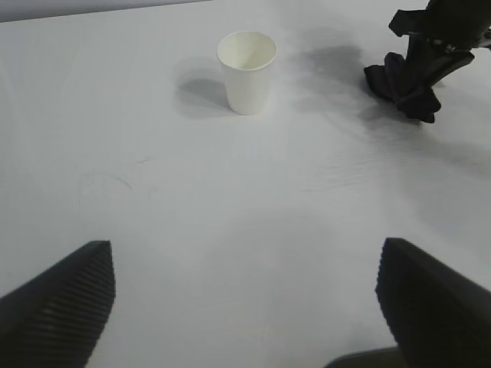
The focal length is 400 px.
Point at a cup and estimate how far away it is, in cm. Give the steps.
Pixel: (246, 54)
Endpoints: (247, 31), (247, 114)
Size in the image = 114 - 31 = 83 px
Actual size ≈ 9.9 cm
Depth = focal length * actual size / size in the image = 400 * 9.9 / 83 = 47.7 cm
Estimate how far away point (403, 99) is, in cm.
48.5
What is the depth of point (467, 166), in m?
0.453
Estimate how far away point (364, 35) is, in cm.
61.0
